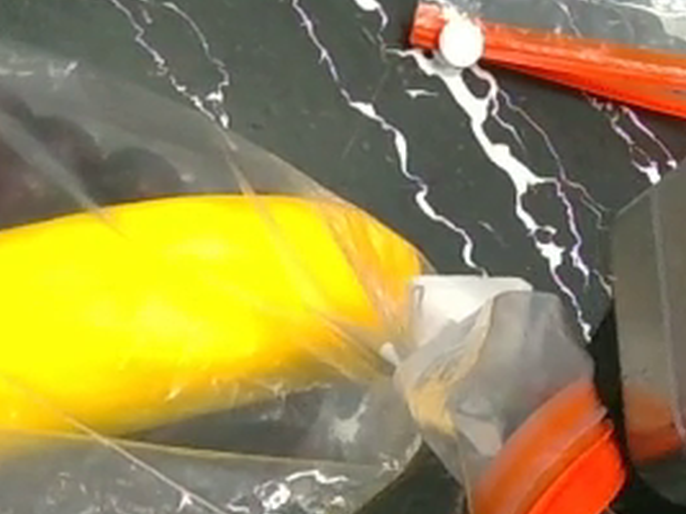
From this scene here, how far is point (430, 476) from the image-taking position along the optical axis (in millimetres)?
108

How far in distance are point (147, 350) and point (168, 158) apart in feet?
0.208

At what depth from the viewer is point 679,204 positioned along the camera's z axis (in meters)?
0.115

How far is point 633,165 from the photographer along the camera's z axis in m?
0.380

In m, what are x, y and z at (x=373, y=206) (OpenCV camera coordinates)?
(0.010, -0.016, 0.320)

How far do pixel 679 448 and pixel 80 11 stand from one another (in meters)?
0.231

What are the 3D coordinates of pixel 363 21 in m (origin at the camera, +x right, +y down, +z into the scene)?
(0.007, -0.076, 0.333)

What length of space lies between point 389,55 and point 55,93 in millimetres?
108

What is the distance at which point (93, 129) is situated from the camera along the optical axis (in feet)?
0.928

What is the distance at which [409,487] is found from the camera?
0.345 ft

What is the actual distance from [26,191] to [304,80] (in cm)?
9.1

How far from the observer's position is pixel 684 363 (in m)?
0.105

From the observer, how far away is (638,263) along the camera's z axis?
120mm

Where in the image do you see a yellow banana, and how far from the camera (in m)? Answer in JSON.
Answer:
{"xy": [39, 325], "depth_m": 0.243}

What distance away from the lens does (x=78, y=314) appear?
0.245m
